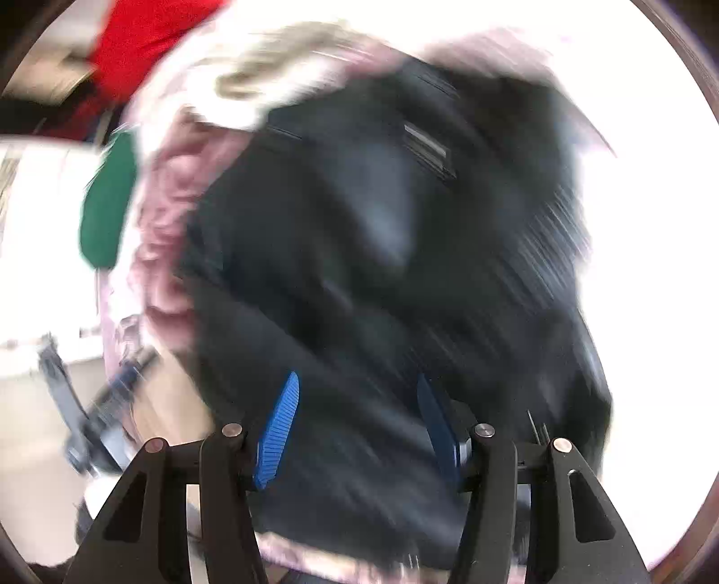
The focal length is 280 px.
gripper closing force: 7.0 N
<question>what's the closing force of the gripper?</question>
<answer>the gripper's closing force is 7.0 N.</answer>
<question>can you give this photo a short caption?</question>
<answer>a gripper with blue-padded fingers reaches over a dark, crumpled piece of fabric.</answer>
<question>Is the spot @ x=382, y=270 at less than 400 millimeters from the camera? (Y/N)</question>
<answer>Y</answer>
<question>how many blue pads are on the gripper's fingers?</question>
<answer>two</answer>
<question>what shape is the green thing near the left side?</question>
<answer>a rounded oblong</answer>
